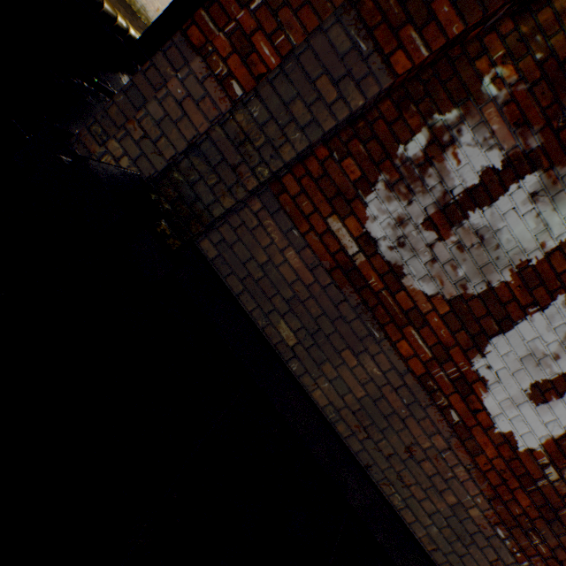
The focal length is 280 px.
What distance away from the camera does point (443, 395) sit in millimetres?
2078

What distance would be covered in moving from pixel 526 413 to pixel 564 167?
1.67 m

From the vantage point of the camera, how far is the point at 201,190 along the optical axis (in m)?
1.78

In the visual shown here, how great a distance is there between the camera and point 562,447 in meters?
2.06

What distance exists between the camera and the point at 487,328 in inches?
76.7

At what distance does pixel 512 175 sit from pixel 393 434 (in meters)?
1.97

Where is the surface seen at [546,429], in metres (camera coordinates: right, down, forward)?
(1.91, 1.06, 2.05)

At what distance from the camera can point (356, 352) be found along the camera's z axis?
2082 millimetres

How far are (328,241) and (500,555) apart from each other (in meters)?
2.92

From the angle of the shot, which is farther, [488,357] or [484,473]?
[484,473]

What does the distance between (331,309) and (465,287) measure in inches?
35.8

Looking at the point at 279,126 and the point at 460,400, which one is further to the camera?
the point at 460,400

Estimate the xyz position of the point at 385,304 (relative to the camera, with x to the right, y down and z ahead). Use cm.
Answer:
(72, 15, 199)

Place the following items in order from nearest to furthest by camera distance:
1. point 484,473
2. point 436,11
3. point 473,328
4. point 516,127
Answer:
point 436,11
point 516,127
point 473,328
point 484,473

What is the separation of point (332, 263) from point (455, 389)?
129 centimetres

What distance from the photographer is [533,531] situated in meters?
2.22

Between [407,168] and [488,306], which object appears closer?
[407,168]

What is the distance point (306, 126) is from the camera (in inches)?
64.4

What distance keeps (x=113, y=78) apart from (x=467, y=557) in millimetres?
8314

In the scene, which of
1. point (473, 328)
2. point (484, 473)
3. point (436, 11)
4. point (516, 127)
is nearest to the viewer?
point (436, 11)

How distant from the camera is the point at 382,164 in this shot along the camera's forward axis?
71.3 inches

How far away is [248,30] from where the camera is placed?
1651mm

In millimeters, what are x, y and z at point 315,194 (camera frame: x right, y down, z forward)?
(216, -594, 1892)
